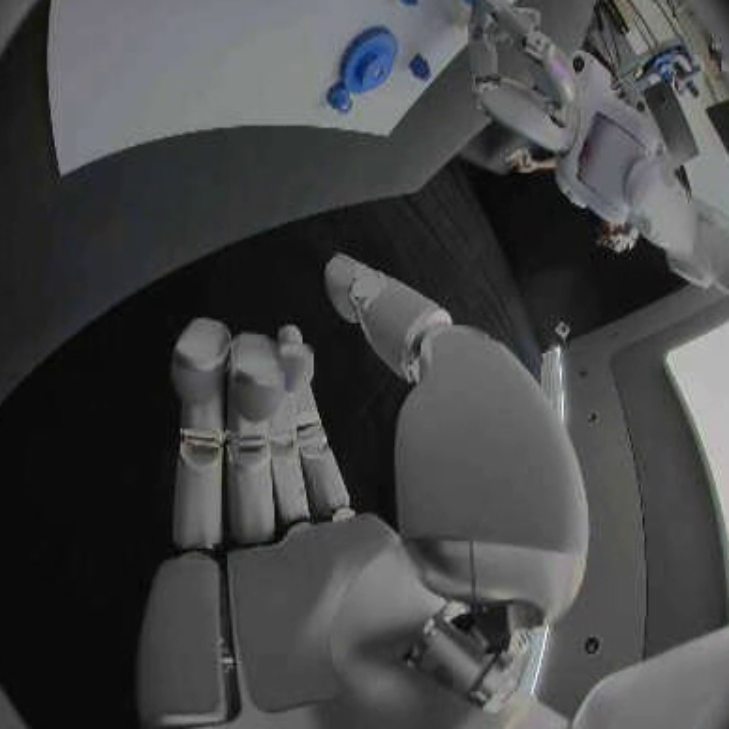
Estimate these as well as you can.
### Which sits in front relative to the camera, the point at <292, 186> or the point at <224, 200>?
Going with the point at <224, 200>.

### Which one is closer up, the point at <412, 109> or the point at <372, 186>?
Should be the point at <412, 109>.

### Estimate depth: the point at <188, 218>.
20.5 centimetres.

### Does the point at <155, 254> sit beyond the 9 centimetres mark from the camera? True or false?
True

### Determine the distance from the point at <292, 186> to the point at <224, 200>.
That's roughly 10.6 centimetres.

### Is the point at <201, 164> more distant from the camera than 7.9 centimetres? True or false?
True

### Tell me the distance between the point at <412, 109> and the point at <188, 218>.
Looks like 33.3 centimetres.

